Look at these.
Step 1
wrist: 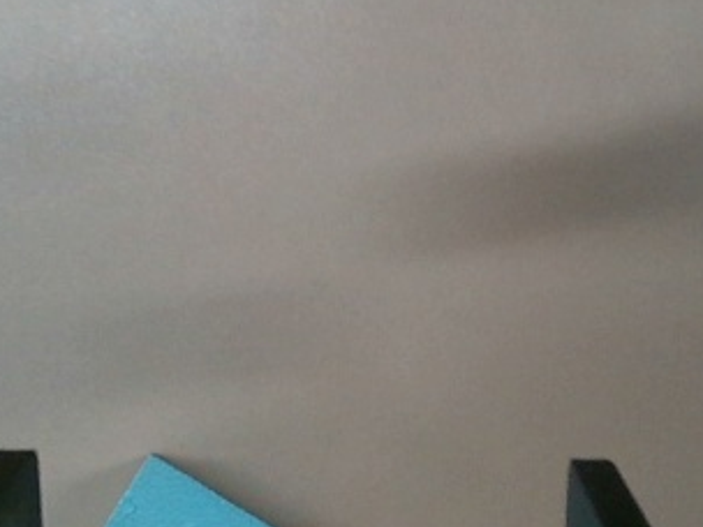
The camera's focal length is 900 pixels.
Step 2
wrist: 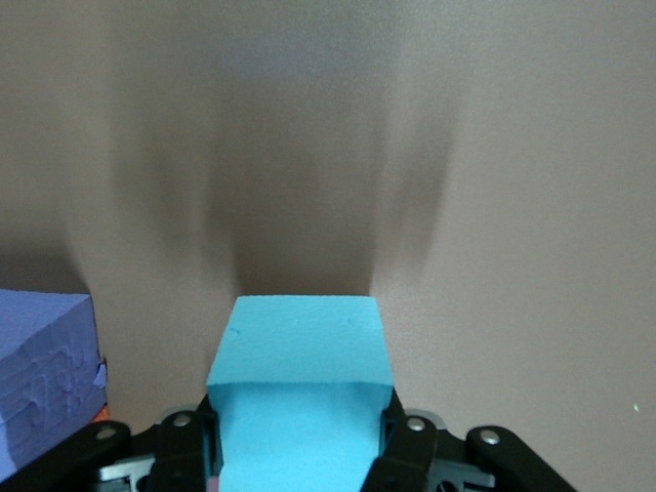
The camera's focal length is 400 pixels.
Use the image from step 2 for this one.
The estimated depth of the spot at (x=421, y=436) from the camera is 11cm.
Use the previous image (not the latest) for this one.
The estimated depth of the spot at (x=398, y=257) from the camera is 31cm.
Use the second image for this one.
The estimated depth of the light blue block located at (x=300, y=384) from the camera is 12cm.
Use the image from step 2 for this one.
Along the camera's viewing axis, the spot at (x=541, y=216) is 18cm out.
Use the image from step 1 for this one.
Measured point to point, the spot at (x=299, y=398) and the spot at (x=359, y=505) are 5cm apart.
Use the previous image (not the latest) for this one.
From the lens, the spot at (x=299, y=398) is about 33cm away.
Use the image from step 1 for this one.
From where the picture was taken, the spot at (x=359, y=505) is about 35cm away.
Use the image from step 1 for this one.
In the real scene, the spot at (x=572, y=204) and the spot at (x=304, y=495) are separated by 15cm, point to point.
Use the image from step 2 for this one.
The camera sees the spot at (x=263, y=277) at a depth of 19cm.
